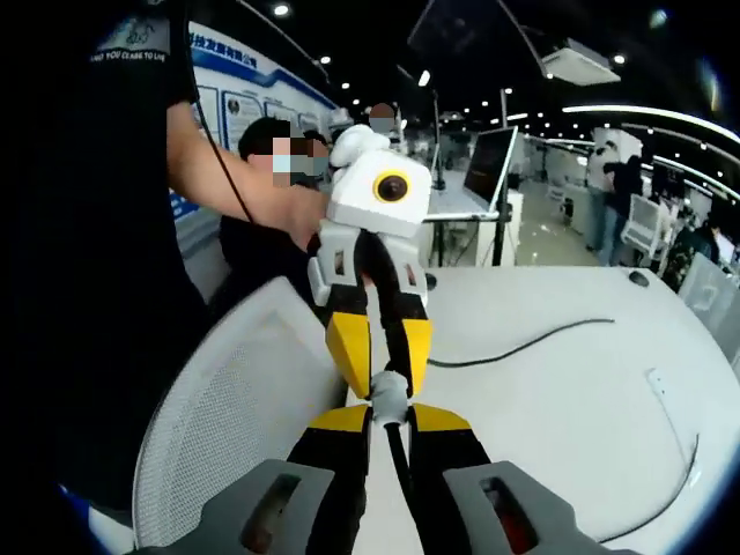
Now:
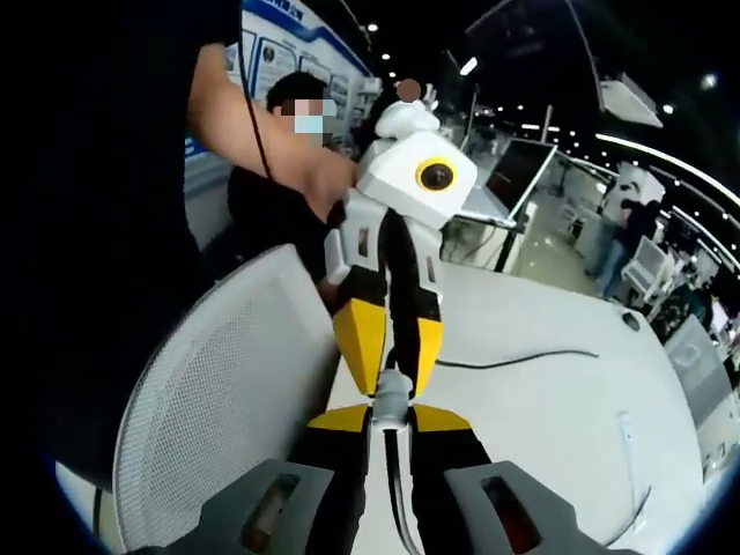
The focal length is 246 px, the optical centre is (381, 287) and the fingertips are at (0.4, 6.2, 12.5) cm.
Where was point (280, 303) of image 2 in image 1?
[281, 332]
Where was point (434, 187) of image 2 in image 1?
[393, 199]
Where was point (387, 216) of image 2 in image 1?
[361, 236]
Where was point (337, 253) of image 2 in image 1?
[317, 277]
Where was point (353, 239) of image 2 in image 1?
[329, 262]
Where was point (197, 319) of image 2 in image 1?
[203, 355]
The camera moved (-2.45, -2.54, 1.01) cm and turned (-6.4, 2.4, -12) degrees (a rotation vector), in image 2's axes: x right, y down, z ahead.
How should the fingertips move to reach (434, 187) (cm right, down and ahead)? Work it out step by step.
Same point in image 1: (393, 199)
Lens distortion: too large to triangulate
Depth ≈ 14.6 cm
Right of the camera ≈ 3.4 cm
Down from the camera ≈ -6.4 cm
From the fingertips = (right, down, depth) - fingertips = (3.4, -6.4, 14.6) - (0.4, 6.2, 12.5) = (3.0, -12.6, 2.1) cm
Is that point where the fingertips would close? no
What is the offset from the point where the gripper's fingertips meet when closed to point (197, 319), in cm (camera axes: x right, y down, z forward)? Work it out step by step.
Same point in image 1: (203, 355)
Lens distortion: large, but it has little effect on this depth
Without the rotation = (203, 355) rotated by (6.4, -2.4, 12) degrees = (182, 288)
Shift in y = 288 - 319 = -31 px
Pixels from centre = 288 - 287 = 1 px
Depth = (focal length · move down - pixels from centre · move ahead) / shift = (246 · (-2.54) - 1 · 1.01) / (-31) = (-624.84 - 1.01) / (-31) = -625.85 / (-31) = 20.2 cm
Right of the camera ≈ -19.2 cm
Down from the camera ≈ 3.4 cm
From the fingertips = (right, down, depth) - fingertips = (-19.2, 3.4, 20.2) - (0.4, 6.2, 12.5) = (-19.6, -2.8, 7.7) cm
Is that point where the fingertips would close? no
